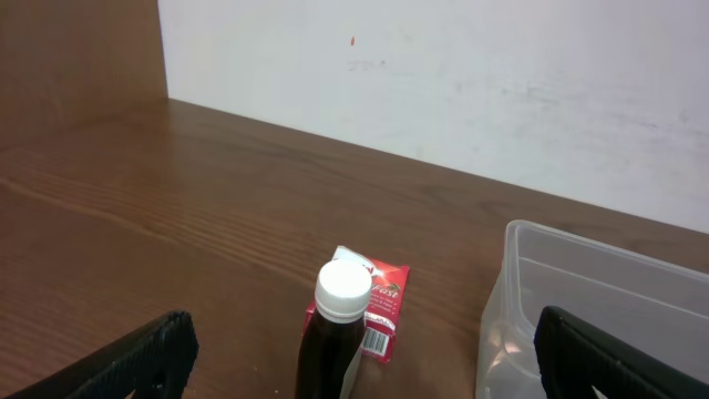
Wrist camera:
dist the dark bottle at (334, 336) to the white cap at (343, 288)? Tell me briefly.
That's roughly 2.8 cm.

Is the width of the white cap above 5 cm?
no

